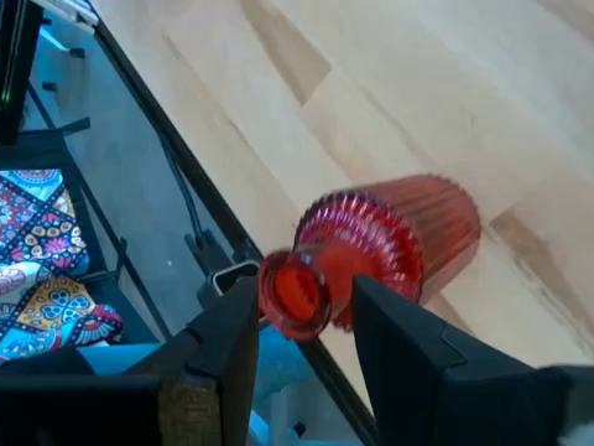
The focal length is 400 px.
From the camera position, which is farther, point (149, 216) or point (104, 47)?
point (149, 216)

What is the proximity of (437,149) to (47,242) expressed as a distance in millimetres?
2045

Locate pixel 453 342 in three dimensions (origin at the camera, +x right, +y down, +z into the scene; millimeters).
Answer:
(26, 20, 69)

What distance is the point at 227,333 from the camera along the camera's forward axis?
7.0 cm

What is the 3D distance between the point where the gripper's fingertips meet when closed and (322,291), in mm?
17

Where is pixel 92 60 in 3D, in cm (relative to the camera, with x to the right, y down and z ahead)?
(-101.3, -80.4, 189.6)

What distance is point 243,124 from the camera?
0.977ft

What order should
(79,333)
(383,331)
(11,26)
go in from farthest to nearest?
(79,333), (11,26), (383,331)

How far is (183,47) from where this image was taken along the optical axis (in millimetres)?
321

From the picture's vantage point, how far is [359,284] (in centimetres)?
9.8

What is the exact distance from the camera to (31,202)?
6.117 feet

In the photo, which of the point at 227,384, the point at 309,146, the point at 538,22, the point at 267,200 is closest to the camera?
the point at 227,384

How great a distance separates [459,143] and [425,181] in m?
0.030

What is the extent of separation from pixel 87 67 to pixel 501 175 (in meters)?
2.222

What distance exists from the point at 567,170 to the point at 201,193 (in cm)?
25.1

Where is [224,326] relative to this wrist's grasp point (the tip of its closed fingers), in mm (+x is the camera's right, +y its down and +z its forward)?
(-16, 0, -37)

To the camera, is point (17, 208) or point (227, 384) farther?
point (17, 208)

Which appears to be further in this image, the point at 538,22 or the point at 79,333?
the point at 79,333

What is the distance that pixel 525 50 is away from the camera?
0.190m

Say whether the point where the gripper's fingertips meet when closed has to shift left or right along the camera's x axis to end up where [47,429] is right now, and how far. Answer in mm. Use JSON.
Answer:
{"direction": "left", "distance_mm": 25}

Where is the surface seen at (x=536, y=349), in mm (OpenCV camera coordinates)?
(120, 64, 209)

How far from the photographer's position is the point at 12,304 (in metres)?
1.626

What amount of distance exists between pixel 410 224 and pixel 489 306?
0.102 m

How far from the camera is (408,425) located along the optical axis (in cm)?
7.3

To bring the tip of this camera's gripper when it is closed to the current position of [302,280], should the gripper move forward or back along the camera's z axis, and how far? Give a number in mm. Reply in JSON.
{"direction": "forward", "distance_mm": 19}

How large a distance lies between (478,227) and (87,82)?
87.16 inches

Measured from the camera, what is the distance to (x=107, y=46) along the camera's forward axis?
15.21 inches
